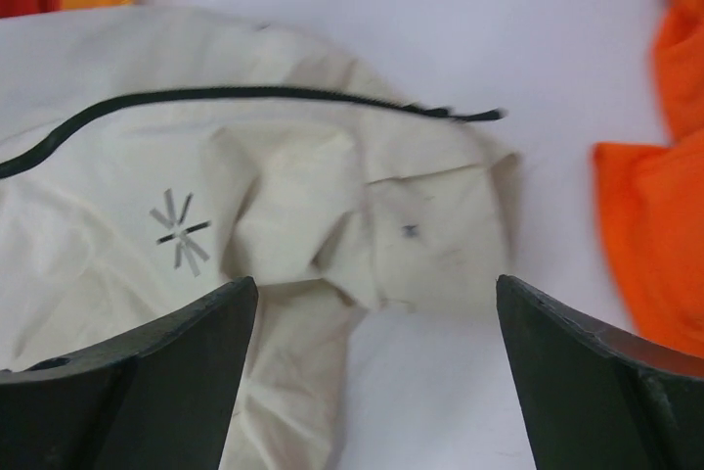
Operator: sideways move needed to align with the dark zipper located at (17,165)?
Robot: 29.1cm to the left
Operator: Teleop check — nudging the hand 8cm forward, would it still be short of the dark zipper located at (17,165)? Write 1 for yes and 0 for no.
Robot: 1
